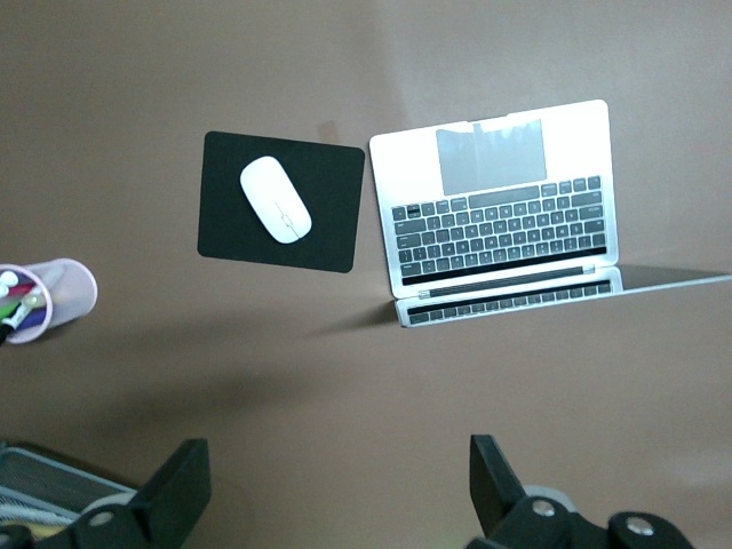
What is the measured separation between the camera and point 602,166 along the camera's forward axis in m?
0.560

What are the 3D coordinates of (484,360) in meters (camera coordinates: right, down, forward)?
(0.157, 0.111, 0.605)

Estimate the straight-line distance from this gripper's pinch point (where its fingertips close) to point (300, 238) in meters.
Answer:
0.442

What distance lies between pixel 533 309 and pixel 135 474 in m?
0.606

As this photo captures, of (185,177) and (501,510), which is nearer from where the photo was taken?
(501,510)

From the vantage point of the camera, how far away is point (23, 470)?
0.590m

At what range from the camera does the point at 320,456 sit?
626 mm

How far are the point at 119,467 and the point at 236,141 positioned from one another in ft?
1.600

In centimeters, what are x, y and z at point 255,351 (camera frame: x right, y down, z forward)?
(-15.6, 9.9, 60.5)

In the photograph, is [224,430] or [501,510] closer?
[501,510]

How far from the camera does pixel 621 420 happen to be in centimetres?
61.6

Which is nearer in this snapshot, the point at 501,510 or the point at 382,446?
the point at 501,510

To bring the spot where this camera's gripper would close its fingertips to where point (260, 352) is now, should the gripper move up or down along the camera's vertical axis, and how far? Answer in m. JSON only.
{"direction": "down", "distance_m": 0.038}

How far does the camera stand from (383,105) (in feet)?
1.835

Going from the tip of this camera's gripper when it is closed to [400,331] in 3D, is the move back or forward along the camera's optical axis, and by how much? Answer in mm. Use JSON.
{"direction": "forward", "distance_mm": 436}

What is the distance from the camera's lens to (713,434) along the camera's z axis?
2.028 ft

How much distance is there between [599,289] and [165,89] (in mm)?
611

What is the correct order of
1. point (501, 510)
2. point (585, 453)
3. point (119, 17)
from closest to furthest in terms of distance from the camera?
point (501, 510)
point (119, 17)
point (585, 453)

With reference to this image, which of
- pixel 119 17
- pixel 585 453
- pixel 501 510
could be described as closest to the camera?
pixel 501 510

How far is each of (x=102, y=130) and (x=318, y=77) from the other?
0.287 m

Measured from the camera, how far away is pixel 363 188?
574 millimetres

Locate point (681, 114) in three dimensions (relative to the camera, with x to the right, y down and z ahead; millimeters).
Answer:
(396, -209, 559)

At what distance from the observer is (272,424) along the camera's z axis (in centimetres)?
61.9

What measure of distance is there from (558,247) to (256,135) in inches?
16.38

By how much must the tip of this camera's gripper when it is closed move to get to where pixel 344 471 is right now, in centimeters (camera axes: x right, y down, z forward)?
(-2.5, 21.2, 46.5)

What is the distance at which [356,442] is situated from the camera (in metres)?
0.622

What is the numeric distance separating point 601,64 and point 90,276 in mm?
716
